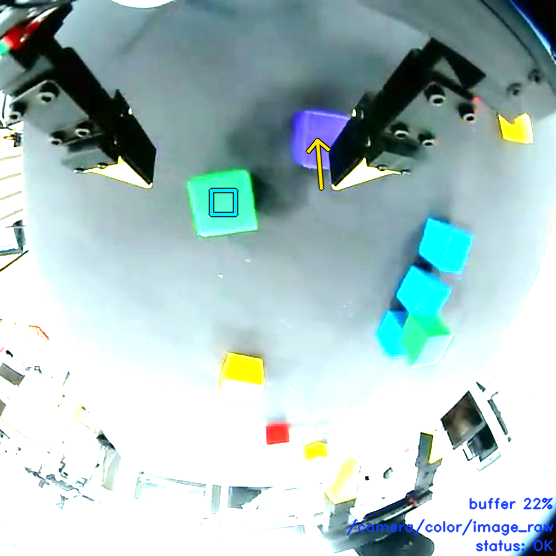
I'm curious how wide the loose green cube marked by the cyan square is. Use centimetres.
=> Close to 3.3 cm.
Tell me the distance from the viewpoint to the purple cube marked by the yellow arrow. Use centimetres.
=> The camera is 10.3 cm from the purple cube marked by the yellow arrow.
